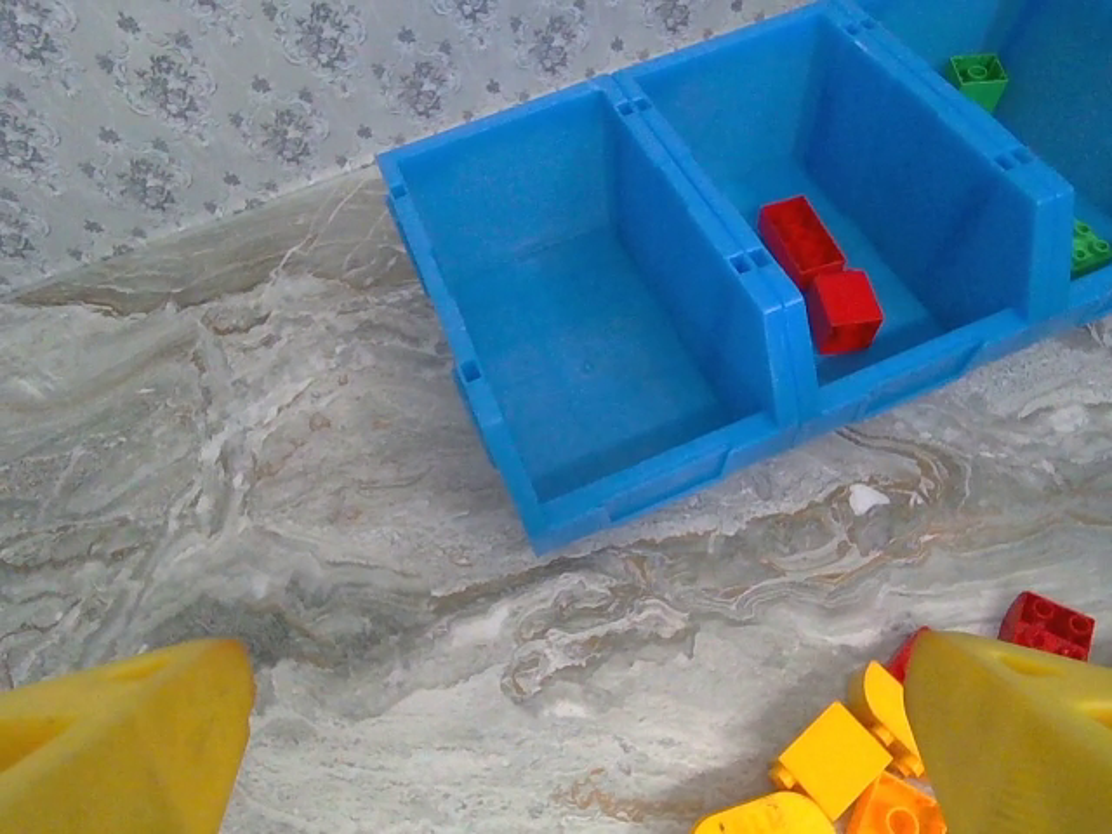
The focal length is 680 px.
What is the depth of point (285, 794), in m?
0.342
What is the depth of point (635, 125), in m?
0.392
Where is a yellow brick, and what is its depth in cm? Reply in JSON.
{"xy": [836, 760], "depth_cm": 29.7}
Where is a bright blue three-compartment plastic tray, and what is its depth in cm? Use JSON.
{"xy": [622, 320], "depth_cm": 45.9}
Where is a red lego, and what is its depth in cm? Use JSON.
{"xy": [793, 233], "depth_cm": 45.2}
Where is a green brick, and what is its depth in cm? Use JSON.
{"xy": [979, 77], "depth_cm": 48.4}
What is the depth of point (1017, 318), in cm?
36.7
